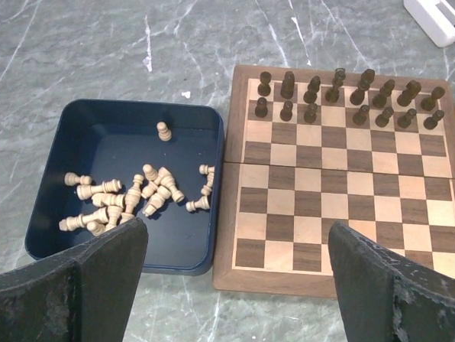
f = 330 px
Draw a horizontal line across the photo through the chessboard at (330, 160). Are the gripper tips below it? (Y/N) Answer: Y.
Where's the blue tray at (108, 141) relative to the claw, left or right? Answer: I'm going with left.
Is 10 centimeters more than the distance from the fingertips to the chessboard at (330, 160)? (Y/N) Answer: N
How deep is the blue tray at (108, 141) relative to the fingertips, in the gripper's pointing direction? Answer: I'd say 22.8 centimeters.
